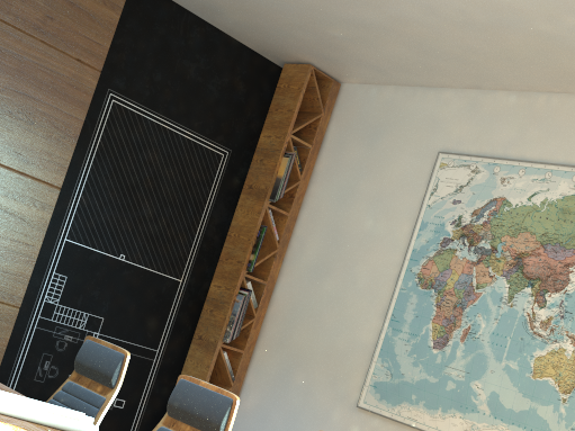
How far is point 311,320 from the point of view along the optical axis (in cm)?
816

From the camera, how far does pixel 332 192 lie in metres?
8.45

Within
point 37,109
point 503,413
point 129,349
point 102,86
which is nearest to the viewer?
point 503,413

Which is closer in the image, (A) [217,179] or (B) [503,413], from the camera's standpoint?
(B) [503,413]

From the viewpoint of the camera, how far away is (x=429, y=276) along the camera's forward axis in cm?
749

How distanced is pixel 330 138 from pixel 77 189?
2295mm

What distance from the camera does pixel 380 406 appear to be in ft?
24.3

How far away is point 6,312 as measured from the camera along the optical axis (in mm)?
7188

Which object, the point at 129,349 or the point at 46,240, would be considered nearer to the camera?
the point at 46,240

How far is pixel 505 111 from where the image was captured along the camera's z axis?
296 inches

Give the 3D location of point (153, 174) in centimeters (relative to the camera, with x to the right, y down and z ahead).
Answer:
(-109, -33, 808)

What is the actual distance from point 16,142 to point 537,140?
12.2ft

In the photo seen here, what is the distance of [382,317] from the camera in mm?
7684

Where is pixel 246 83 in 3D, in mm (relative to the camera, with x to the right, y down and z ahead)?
(-352, -1129, 8638)

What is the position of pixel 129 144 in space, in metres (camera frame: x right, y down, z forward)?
(-1.25, -0.56, 7.88)

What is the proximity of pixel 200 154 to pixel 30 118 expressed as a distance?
1.69m

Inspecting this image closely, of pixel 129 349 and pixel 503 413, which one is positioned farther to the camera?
pixel 129 349

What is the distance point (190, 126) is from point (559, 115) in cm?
292

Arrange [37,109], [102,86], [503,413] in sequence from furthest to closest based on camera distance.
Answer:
[102,86], [37,109], [503,413]

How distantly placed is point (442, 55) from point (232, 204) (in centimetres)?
238

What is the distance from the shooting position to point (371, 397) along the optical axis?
24.6ft

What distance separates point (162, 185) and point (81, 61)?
1.28m

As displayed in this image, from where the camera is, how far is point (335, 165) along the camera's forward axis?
8.52 meters
